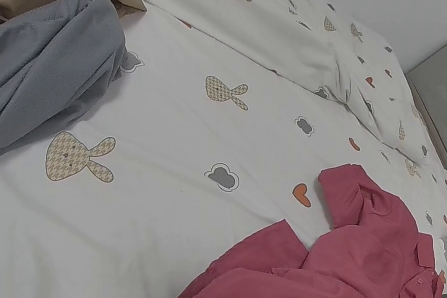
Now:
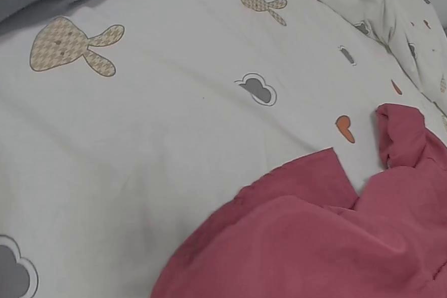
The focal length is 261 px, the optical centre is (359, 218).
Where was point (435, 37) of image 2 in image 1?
[395, 85]
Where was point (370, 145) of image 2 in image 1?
[325, 206]
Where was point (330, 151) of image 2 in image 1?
[283, 221]
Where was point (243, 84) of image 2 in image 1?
[211, 175]
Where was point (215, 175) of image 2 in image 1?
[193, 252]
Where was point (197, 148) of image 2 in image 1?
[179, 232]
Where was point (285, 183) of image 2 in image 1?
[246, 253]
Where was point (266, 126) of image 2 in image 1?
[231, 207]
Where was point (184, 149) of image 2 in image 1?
[170, 234]
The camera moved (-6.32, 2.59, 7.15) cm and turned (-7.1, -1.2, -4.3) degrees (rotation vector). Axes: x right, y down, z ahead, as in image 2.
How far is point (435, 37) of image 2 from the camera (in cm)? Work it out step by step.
Match in image 1: (395, 85)
Lens distortion: too large to triangulate
Depth by eye ≈ 77.8 cm
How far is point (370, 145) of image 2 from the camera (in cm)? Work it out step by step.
Match in image 1: (325, 206)
Lens distortion: small
Corrected for the turn = (325, 206) rotated by (7.1, 1.2, 4.3) degrees = (332, 171)
Parallax in x = 332 - 370 = -38 px
Pixels from centre = 332 - 359 = -27 px
Depth = (focal length · move right - pixels from centre · move ahead) / parallax = (261 · (-6.32) - (-27) · 7.15) / (-38) = (-1649.52 - (-193.05)) / (-38) = -1456.47 / (-38) = 38.3 cm
